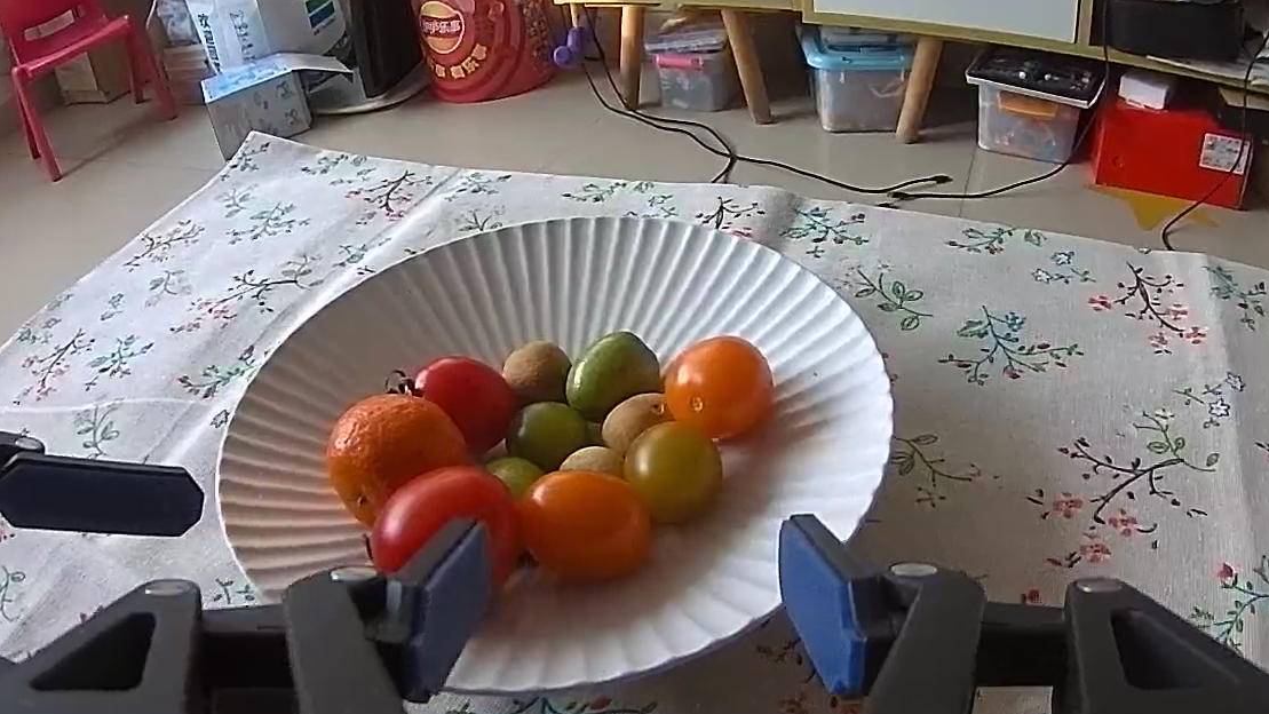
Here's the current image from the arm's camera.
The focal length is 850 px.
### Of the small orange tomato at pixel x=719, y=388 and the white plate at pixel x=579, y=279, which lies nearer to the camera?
The small orange tomato sits closer.

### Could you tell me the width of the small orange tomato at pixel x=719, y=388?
Around 3.2 centimetres, I'd say.

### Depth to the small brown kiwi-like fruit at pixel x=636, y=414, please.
26.4 centimetres or so.

